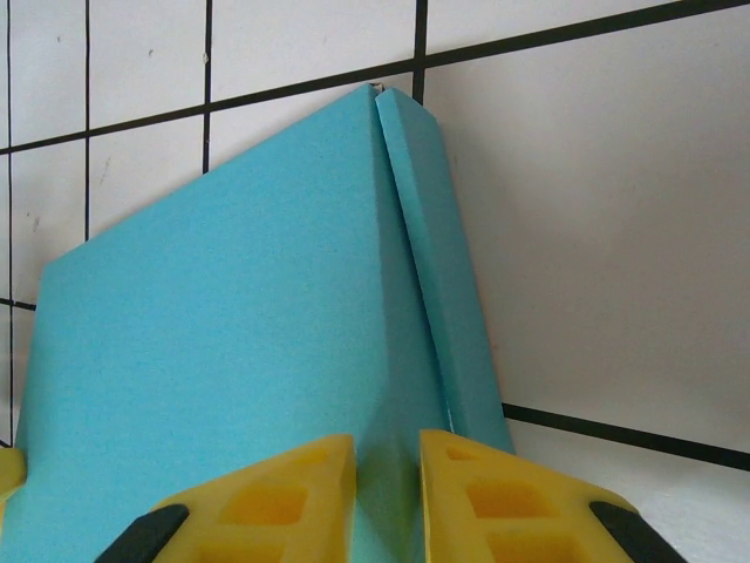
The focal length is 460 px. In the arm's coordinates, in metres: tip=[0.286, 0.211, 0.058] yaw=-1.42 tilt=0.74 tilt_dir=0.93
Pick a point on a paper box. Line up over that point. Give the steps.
Paper box: pixel (234, 352)
Where the gripper would land: (384, 457)
Offset right in the image ≈ -0.052 m
Offset up in the image ≈ 0.018 m
Image right, in the arm's axes = (cos(yaw), sin(yaw)) = (cos(-1.42), sin(-1.42)) = (0.150, -0.989)
Image up, in the arm's axes = (-sin(yaw), cos(yaw)) = (0.989, 0.150)
Move = offset right × image right + offset up × image up = -0.052 × (0.150, -0.989) + 0.018 × (0.989, 0.150) = (0.010, 0.054) m
Target = tip + move = (0.286, 0.211) + (0.010, 0.054) = (0.296, 0.265) m
Distance to move = √(0.010² + 0.054²) = 0.055 m
Lined up to begin with (within 0.02 m)? 0.055 ≥ 0.02, so no
